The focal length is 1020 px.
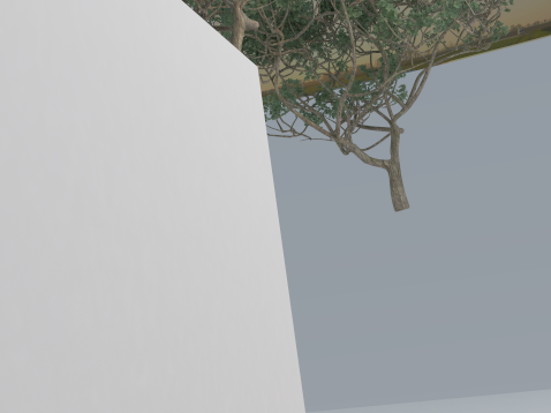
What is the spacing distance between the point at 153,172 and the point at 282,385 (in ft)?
6.53

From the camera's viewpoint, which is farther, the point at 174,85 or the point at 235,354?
the point at 235,354

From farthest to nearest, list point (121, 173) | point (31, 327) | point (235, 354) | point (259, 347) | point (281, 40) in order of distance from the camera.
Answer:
point (281, 40), point (259, 347), point (235, 354), point (121, 173), point (31, 327)

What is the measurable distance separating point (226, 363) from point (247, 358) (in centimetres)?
38

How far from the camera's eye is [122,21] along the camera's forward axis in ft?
11.8

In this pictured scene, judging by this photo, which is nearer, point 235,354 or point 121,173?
point 121,173

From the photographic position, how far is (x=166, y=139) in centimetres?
389

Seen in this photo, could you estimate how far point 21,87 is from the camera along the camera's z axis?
8.65 feet

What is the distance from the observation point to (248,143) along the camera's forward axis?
5.37 m

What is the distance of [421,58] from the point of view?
1937 cm

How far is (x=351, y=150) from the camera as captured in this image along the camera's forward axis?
14.2m

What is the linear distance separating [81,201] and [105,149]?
32cm

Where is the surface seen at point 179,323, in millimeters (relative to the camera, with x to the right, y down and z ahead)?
(-350, 426, 3682)

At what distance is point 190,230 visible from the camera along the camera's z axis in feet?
13.2

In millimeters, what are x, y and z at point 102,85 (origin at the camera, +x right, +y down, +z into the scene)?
(-559, -389, 3262)

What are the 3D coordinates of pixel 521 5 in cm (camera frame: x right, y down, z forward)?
(422, -347, 1854)

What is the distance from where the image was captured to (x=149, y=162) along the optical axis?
3.63 meters

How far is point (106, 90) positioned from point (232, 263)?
4.94ft

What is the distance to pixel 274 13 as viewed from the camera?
1429 centimetres

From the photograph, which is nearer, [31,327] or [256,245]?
[31,327]

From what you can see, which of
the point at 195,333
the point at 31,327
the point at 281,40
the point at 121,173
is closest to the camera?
the point at 31,327

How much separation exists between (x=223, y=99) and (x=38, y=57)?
220 cm

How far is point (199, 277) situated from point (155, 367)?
2.49 feet
